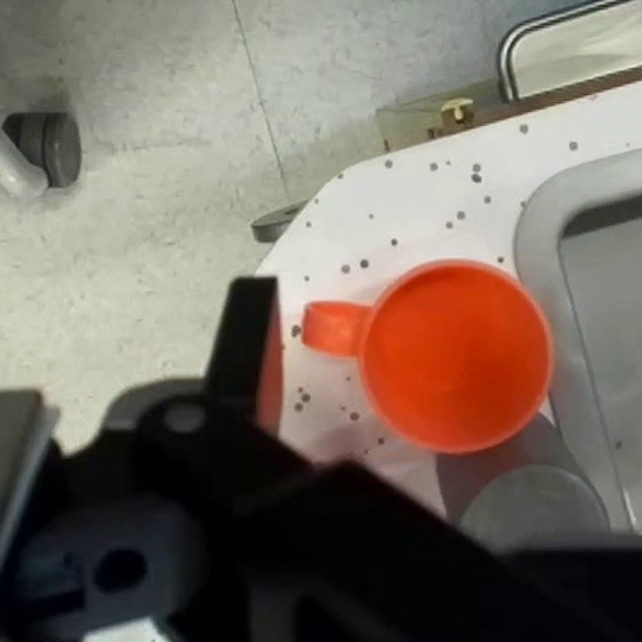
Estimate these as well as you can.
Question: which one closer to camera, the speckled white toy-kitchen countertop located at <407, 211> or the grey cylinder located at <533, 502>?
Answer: The closer one is the grey cylinder.

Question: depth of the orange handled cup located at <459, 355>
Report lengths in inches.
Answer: I'd estimate 12.0 in.

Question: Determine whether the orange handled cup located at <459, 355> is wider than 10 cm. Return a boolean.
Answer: False

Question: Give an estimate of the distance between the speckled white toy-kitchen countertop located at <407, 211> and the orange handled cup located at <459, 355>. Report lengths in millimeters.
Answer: Best guess: 57 mm.

